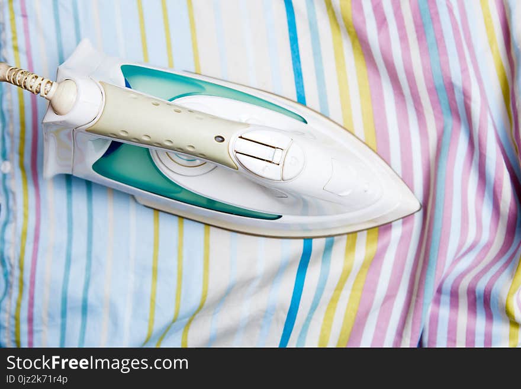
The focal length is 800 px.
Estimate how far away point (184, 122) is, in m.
0.56
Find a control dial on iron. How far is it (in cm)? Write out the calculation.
Location: (269, 154)
Endpoints: (234, 142), (303, 166)
Size in pixels = sqrt((303 - 234)**2 + (166 - 142)**2) = 73 px
True size ~ 5.2 cm
Depth = focal length * true size / size in pixels = 800 * 5.2 / 73 = 57.0 cm
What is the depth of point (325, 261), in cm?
68.5
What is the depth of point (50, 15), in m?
0.66
